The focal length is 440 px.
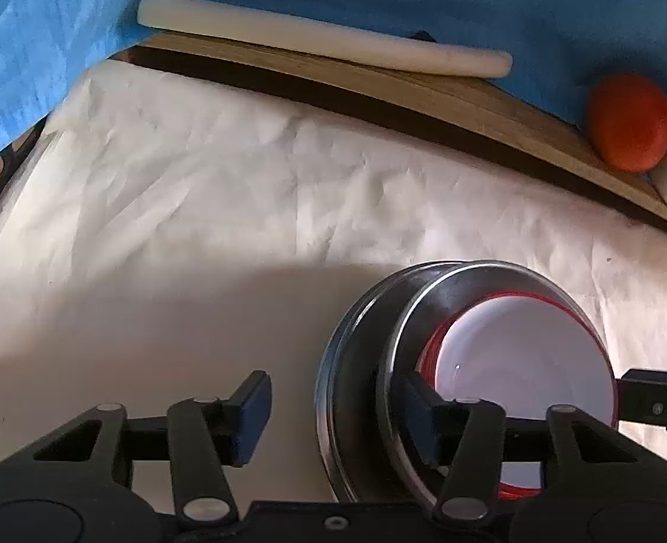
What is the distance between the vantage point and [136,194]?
24.4 cm

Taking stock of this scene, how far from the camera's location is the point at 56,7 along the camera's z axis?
159 mm

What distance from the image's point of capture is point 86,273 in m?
0.213

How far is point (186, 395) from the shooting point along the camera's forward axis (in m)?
0.196

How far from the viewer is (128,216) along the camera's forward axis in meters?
0.235

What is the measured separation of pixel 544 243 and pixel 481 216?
0.055 meters

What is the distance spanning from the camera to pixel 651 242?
32.1cm

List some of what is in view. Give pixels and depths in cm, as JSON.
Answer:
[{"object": "white red-rimmed bowl", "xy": [526, 359], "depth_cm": 16.5}]

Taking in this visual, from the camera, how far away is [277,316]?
22.7 cm

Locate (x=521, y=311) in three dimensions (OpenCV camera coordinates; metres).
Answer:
(0.075, 0.016, 0.166)

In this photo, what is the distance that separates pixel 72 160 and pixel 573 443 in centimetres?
29.3

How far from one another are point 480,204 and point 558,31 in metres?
0.142

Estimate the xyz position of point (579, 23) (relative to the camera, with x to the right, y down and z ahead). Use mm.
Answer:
(169, -171, 234)

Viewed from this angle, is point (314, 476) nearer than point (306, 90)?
Yes

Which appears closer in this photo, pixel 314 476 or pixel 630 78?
pixel 314 476

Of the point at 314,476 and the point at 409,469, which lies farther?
the point at 314,476

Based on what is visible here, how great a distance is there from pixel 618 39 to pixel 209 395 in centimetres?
33.9

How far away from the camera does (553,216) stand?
0.310 metres
